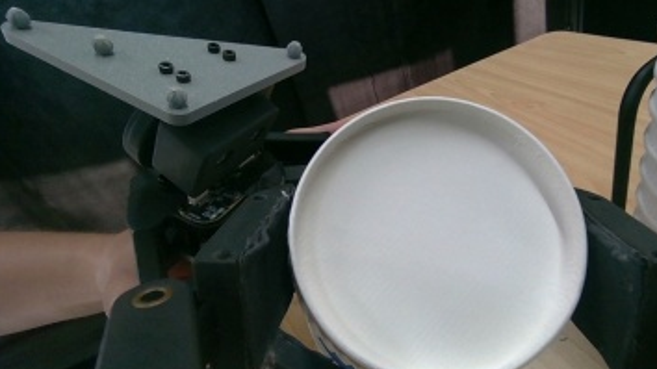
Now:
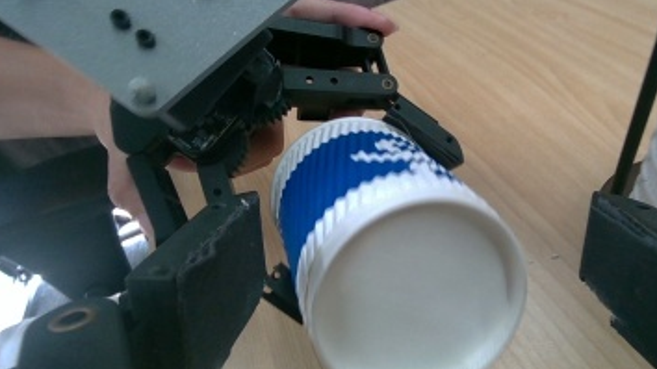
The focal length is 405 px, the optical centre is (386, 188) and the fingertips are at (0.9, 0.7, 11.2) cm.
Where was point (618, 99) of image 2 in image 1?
[602, 176]
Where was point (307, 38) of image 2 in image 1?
[304, 145]
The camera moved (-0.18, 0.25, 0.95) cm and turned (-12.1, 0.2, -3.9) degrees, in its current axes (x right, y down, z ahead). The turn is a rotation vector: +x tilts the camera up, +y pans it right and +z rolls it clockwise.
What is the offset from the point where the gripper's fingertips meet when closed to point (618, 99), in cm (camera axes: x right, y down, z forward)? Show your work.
Same point in image 1: (602, 176)
Lens distortion: small
Corrected for the turn = (602, 176) rotated by (12.1, -0.2, 3.9) degrees = (609, 104)
Parallax in x = 609 - 618 = -9 px, too small to triangulate
Depth by eye ≈ 29.2 cm
Right of the camera ≈ 16.9 cm
Down from the camera ≈ -6.5 cm
Offset = (right, down, depth) - fingertips = (16.9, -6.5, 29.2) - (0.9, 0.7, 11.2) = (16.0, -7.2, 18.0) cm
Would closing now pinch that exact spot? no
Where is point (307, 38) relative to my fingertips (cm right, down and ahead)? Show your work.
Same point in image 1: (304, 145)
Lens distortion: small, but there's too little parallax to triangulate reliably
Depth by eye ≈ 16.1 cm
Right of the camera = (x - centre x) · depth / focal length = (307 - 386) · 16.1 / 405 = -3.1 cm
Down from the camera = (y - centre y) · depth / focal length = (38 - 188) · 16.1 / 405 = -6.0 cm
Offset = (right, down, depth) - fingertips = (-3.1, -6.0, 16.1) - (0.9, 0.7, 11.2) = (-4.0, -6.7, 4.9) cm
Would closing now pinch that exact spot? no
